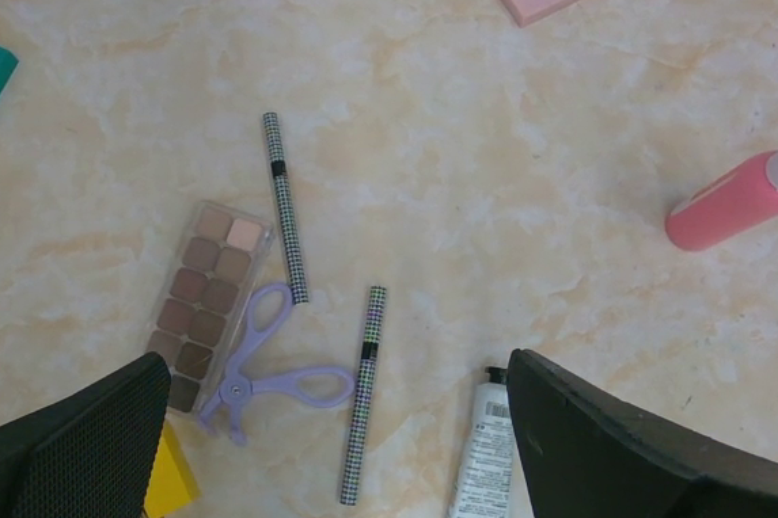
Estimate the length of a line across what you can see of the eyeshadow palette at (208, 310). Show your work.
True size: about 5.3 cm
Edge pixels: (162, 293), (240, 322)
Size in pixels = sqrt((240 - 162)^2 + (322 - 293)^2) = 83 px
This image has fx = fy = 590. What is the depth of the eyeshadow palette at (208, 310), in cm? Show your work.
Distance from the camera = focal length * true size / size in pixels = 590 * 5.3 / 83 = 37.7 cm
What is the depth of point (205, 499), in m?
0.341
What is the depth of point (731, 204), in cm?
31.3
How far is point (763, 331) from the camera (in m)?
0.356
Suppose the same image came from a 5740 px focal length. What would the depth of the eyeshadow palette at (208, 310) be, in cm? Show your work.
Distance from the camera = focal length * true size / size in pixels = 5740 * 5.3 / 83 = 366.5 cm
